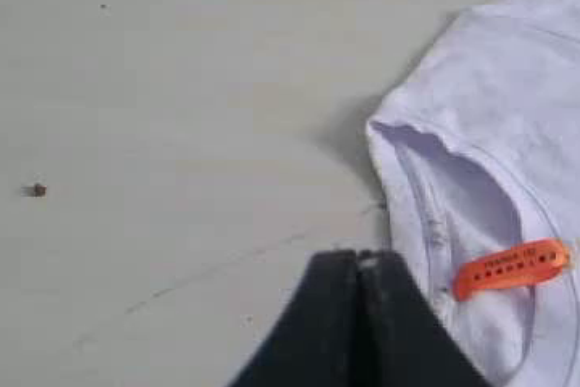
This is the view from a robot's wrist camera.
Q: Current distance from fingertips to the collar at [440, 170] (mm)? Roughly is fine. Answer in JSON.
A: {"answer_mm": 286}
